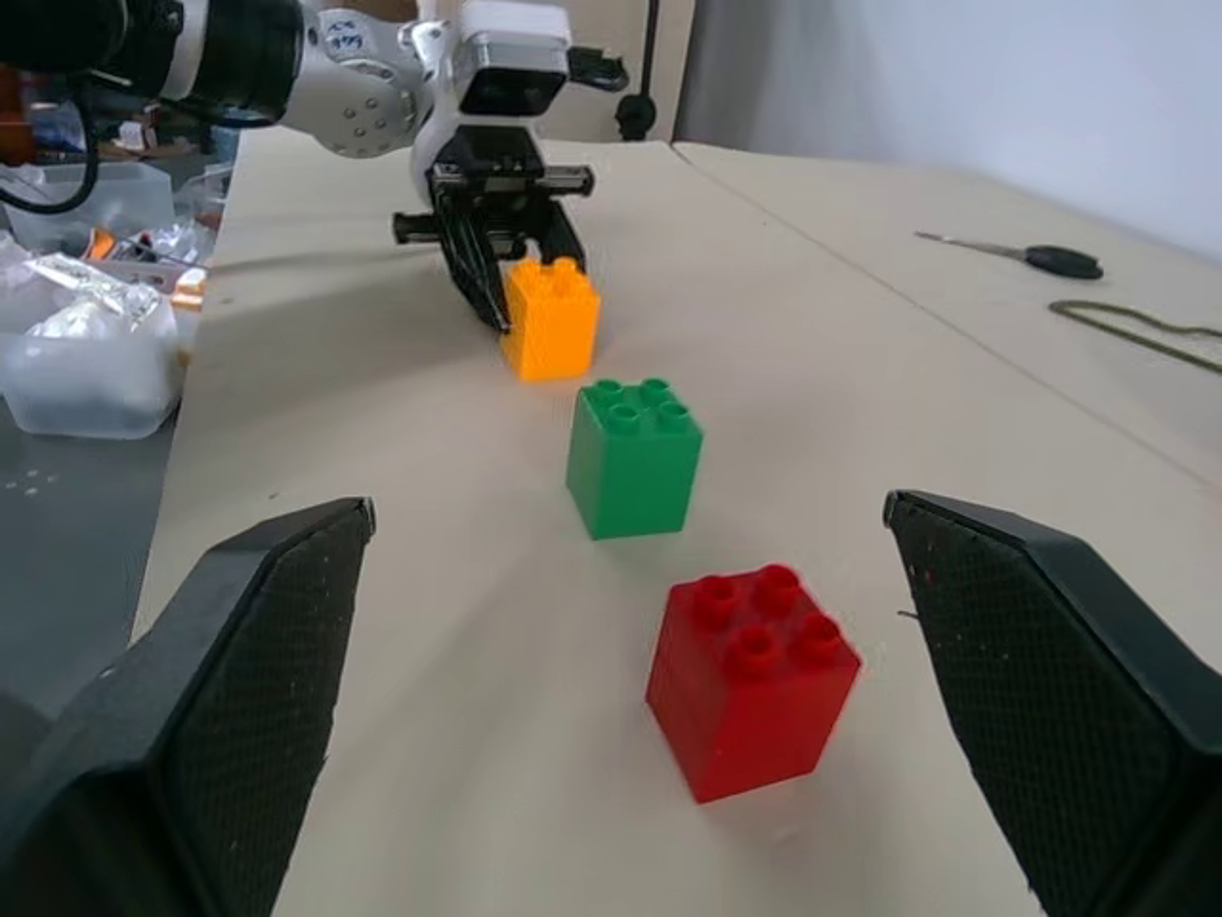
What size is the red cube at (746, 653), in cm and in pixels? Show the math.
Physical size ~ 4.7 cm
Opposite edges: (725, 578), (782, 780)
Size in pixels = sqrt((782 - 725)**2 + (780 - 578)**2) = 210 px
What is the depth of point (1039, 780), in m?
0.071
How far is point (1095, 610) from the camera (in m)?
0.067
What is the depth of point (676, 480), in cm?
22.7
